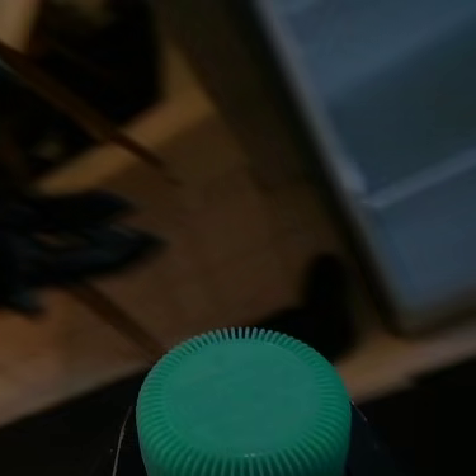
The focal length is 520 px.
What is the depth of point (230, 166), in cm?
92.7
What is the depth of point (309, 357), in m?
0.075
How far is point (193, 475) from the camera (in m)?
0.062
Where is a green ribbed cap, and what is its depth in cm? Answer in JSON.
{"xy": [244, 409], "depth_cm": 6.8}
